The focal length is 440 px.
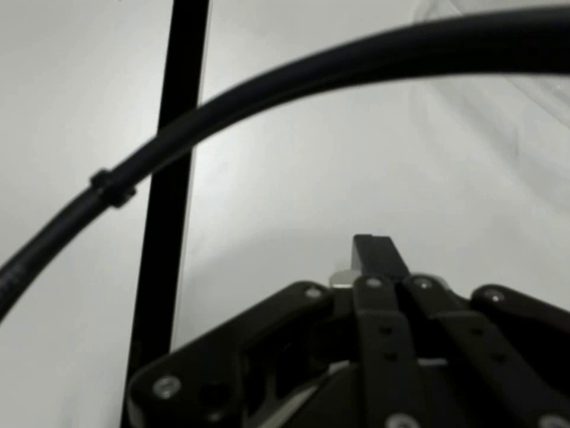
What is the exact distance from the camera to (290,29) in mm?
235

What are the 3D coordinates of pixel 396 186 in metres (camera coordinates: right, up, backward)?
(0.059, 0.014, -0.229)

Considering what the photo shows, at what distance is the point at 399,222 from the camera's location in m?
0.226

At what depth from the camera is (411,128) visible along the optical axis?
236 millimetres

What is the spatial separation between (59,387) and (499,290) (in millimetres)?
184

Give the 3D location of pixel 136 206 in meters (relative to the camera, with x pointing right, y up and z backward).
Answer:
(-0.071, 0.004, -0.211)

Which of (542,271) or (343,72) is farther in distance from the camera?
(542,271)

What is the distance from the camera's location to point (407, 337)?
9.4cm

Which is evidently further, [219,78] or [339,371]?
[219,78]

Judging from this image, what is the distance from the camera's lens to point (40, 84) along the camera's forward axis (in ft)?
0.701

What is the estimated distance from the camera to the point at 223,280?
210 mm

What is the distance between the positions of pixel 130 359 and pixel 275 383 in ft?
0.375

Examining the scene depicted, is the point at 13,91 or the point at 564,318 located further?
the point at 13,91

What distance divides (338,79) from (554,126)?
0.731 feet

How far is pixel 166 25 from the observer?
226 mm

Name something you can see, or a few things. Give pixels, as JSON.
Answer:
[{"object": "cable", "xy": [294, 84]}]

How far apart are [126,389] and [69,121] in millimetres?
128

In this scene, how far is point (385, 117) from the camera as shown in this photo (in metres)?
0.235
